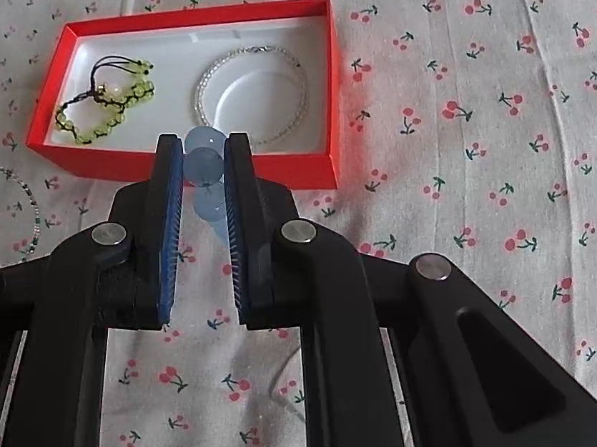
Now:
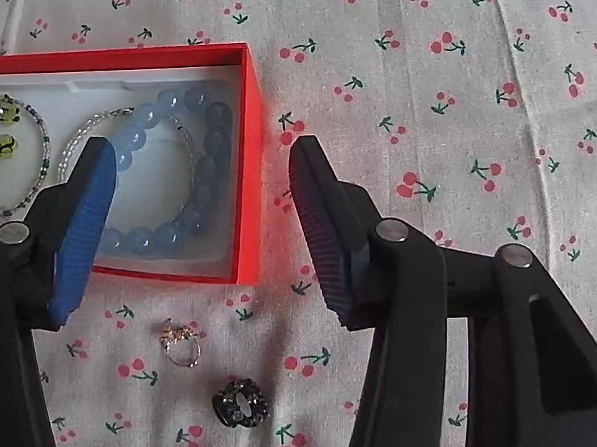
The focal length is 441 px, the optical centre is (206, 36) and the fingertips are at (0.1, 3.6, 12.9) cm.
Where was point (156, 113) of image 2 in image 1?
[265, 54]
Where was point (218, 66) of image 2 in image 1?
[310, 16]
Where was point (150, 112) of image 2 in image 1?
[260, 54]
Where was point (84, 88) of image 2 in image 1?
[204, 38]
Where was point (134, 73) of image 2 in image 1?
[245, 24]
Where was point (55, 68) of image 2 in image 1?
[179, 24]
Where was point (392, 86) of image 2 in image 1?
[436, 38]
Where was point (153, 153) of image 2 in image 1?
[265, 83]
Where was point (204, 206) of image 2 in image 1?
[304, 123]
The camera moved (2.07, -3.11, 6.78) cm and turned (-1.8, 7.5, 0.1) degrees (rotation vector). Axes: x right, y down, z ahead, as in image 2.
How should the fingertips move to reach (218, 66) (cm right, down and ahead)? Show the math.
Match in image 1: (310, 16)
Lens distortion: small
Without the rotation = (310, 16) rotated by (1.8, -7.5, -0.1) degrees = (251, 3)
Shift in y = 3 - 66 = -63 px
Pixels from centre = 3 - 36 = -33 px
Depth = (focal length * move down - pixels from centre * move ahead) / shift = (441 * (-3.11) - (-33) * 6.78) / (-63) = (-1371.51 - (-223.74)) / (-63) = -1147.77 / (-63) = 18.2 cm
Right of the camera = (x - centre x) * depth / focal length = (218 - 206) * 18.2 / 441 = 0.5 cm
Down from the camera = (y - centre y) * depth / focal length = (66 - 36) * 18.2 / 441 = 1.2 cm
Offset = (right, down, depth) - fingertips = (0.5, 1.2, 18.2) - (0.1, 3.6, 12.9) = (0.4, -2.4, 5.3) cm
If I closed now, would that point be between the fingertips? no
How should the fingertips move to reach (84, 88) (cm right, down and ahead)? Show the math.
Match in image 1: (204, 38)
Lens distortion: small
Without the rotation = (204, 38) rotated by (1.8, -7.5, -0.1) degrees = (146, 24)
Shift in y = 24 - 88 = -64 px
Pixels from centre = 24 - 36 = -12 px
Depth = (focal length * move down - pixels from centre * move ahead) / shift = (441 * (-3.11) - (-12) * 6.78) / (-64) = (-1371.51 - (-81.36)) / (-64) = -1290.15 / (-64) = 20.2 cm
Right of the camera ~ -5.7 cm
Down from the camera ~ 2.5 cm
Offset = (right, down, depth) - fingertips = (-5.7, 2.5, 20.2) - (0.1, 3.6, 12.9) = (-5.8, -1.1, 7.3) cm
If I closed now, would that point be between the fingertips? no
